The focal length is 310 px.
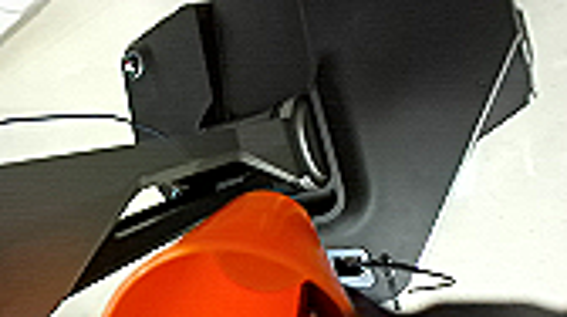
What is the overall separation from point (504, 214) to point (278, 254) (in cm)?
67.2

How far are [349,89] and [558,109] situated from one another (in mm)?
427

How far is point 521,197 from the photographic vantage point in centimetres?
58.8

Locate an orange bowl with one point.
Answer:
(227, 261)

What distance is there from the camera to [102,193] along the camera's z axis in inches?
6.63

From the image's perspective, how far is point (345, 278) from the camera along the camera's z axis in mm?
415

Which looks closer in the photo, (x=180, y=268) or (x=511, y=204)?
(x=180, y=268)

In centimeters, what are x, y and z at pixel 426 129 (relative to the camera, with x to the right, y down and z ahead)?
(17.2, -3.4, 36.4)

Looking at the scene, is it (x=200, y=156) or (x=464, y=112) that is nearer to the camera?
(x=200, y=156)

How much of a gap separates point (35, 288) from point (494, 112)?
1.529 feet

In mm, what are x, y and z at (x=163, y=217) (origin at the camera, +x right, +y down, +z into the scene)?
(-87, 44, 223)

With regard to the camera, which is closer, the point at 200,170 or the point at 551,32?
the point at 200,170

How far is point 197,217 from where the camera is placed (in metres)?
0.24

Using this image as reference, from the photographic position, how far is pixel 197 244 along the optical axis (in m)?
0.10

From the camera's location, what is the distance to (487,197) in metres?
0.61

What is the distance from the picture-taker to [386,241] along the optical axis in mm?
391

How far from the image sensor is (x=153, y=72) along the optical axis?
595mm

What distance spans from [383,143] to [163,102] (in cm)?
41.7
